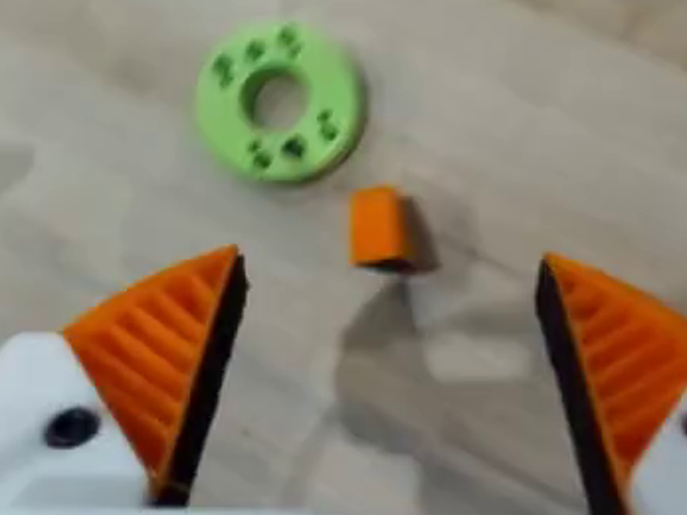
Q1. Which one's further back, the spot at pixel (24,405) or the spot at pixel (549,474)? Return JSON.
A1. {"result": "spot at pixel (549,474)"}

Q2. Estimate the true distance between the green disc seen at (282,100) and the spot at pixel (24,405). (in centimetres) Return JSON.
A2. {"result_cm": 26.6}

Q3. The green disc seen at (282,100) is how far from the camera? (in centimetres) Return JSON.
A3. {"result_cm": 39.6}

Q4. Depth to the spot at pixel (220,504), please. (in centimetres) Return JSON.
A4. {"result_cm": 39.0}

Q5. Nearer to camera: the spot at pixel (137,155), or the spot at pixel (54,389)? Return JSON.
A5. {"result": "spot at pixel (54,389)"}

